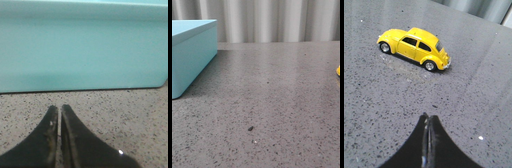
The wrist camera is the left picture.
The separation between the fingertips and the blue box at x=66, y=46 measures 7.8 centimeters.
